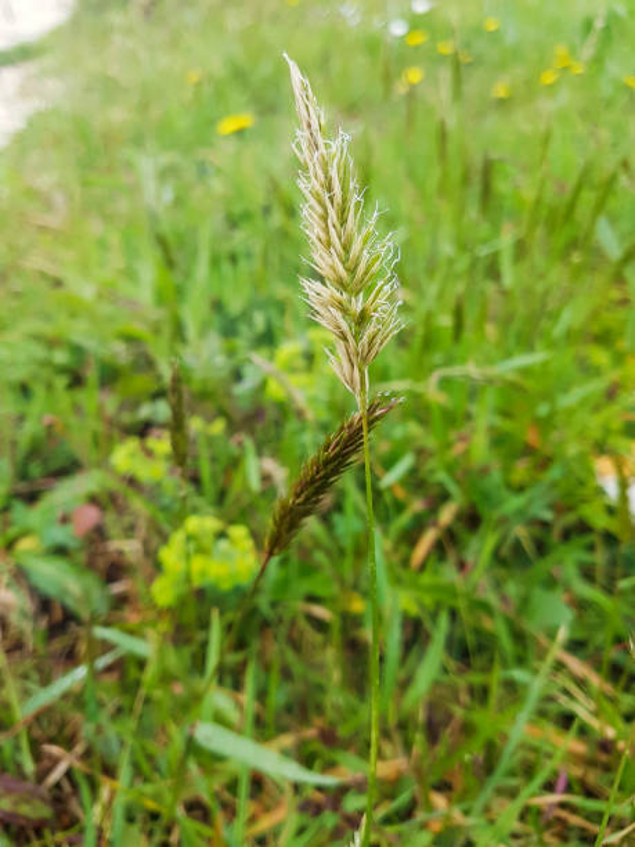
how far away is the green leaf at (255, 754) from the grass plant at (347, 312)
[centimetres]
Approx. 14.6 centimeters.
Checking: how far is the green leaf at (255, 754) from my camera right now (centimetres)?
Approx. 23.7 centimeters.
How far is the light green plant cluster at (204, 559) from where the picture was taken (centimetres)?
Approx. 29.4 centimeters.
Now determine: the grass plant at (347, 312) or the point at (533, 411), which is farther from the camera?
The point at (533, 411).
